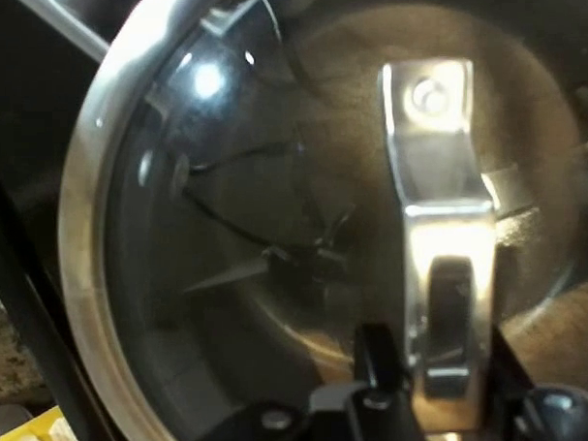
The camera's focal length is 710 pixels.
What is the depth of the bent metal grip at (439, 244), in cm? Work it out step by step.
Actual span ≈ 1.7 cm
Endpoints: (403, 248), (494, 240)
Span in the image = √((494 − 403)² + (248 − 240)²) = 91 px
Depth = focal length × actual span ÷ span in the image = 710 × 1.7 ÷ 91 = 13.3 cm
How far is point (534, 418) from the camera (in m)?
0.13
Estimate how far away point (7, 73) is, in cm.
28.4
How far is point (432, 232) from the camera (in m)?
0.14
